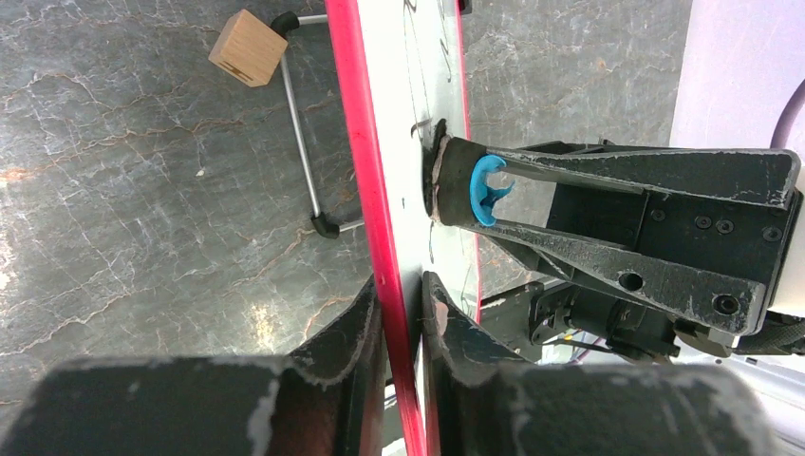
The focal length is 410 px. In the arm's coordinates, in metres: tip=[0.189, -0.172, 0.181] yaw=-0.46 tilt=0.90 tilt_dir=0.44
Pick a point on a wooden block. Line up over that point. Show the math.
Wooden block: at (250, 48)
Spot straight below the gripper: (251, 214)
Gap right in the picture ≈ -0.002 m
Gap up in the picture ≈ 0.102 m
Picture right, in the arm's axes = (cos(yaw), sin(yaw)) = (cos(-0.46), sin(-0.46)) = (0.896, -0.444)
Picture up, in the arm's axes = (-sin(yaw), cos(yaw)) = (0.444, 0.896)
Move = gap right * picture right + gap up * picture up = -0.002 * (0.896, -0.444) + 0.102 * (0.444, 0.896) = (0.043, 0.092) m
New position = tip + move = (0.189, -0.172) + (0.043, 0.092) = (0.232, -0.080) m
Length of the move = sqrt(0.043^2 + 0.092^2) = 0.102 m
Lined up before moving (within 0.02 m)? 0.102 >= 0.02, so no
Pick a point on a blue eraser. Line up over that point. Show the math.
Blue eraser: at (483, 191)
Spot straight below the gripper: (251, 214)
Gap right in the picture ≈ 0.037 m
Gap up in the picture ≈ 0.029 m
Picture right, in the arm's axes = (cos(yaw), sin(yaw)) = (cos(-0.46), sin(-0.46)) = (0.896, -0.444)
Picture up, in the arm's axes = (-sin(yaw), cos(yaw)) = (0.444, 0.896)
Move = gap right * picture right + gap up * picture up = 0.037 * (0.896, -0.444) + 0.029 * (0.444, 0.896) = (0.046, 0.010) m
New position = tip + move = (0.189, -0.172) + (0.046, 0.010) = (0.235, -0.162) m
Length of the move = sqrt(0.046^2 + 0.010^2) = 0.047 m
Lined up before moving (within 0.02 m)? 0.047 >= 0.02, so no
